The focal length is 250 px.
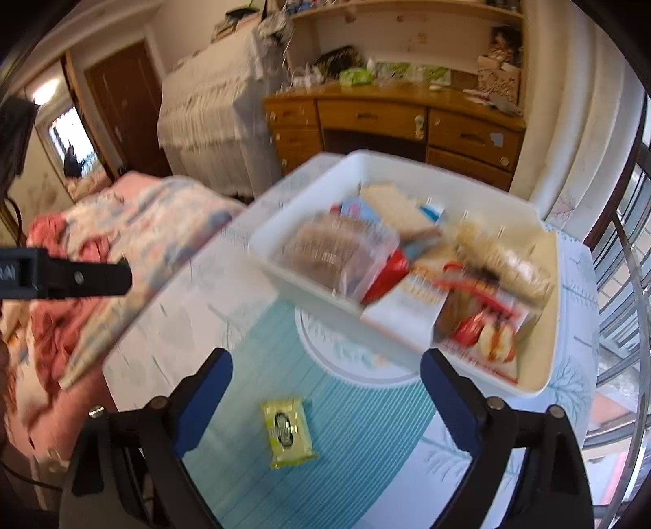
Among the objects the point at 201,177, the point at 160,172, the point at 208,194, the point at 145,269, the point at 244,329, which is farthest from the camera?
the point at 160,172

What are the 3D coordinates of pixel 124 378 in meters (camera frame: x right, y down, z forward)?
(-0.316, 0.153, 0.271)

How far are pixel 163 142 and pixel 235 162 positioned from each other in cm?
118.6

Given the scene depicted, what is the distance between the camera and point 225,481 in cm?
18.6

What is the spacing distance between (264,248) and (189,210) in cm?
62.9

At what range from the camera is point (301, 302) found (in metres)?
0.270

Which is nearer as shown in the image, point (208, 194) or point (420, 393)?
point (420, 393)

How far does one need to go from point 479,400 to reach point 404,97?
958mm

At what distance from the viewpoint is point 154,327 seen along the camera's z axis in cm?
32.2

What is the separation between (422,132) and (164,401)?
97.8 cm

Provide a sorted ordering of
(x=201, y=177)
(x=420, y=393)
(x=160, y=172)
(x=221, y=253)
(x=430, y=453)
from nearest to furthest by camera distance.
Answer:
(x=430, y=453) → (x=420, y=393) → (x=221, y=253) → (x=201, y=177) → (x=160, y=172)

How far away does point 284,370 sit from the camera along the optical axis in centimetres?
26.1

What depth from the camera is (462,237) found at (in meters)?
0.281

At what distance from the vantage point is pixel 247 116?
1102 millimetres

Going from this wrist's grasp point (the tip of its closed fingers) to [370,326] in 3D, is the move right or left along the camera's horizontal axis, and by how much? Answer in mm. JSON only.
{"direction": "right", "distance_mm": 32}

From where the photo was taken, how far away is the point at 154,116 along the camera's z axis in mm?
2131

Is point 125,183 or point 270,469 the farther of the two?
point 125,183

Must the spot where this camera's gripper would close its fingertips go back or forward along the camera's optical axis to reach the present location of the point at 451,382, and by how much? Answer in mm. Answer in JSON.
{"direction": "back", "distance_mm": 49}

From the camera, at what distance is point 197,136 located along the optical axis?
1357mm

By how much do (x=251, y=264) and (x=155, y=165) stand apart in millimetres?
3406

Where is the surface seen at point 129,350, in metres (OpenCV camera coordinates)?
(-0.322, 0.115, 0.301)

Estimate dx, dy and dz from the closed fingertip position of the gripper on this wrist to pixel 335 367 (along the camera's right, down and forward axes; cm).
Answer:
(0.8, 5.7, 12.7)

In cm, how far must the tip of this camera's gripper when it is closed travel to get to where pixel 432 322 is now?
8.9

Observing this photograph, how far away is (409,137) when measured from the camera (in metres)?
0.788

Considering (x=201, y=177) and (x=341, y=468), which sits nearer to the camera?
(x=341, y=468)

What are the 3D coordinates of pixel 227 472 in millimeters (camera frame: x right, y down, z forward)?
(-107, 206, 193)

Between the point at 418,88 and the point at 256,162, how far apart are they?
38.60 inches
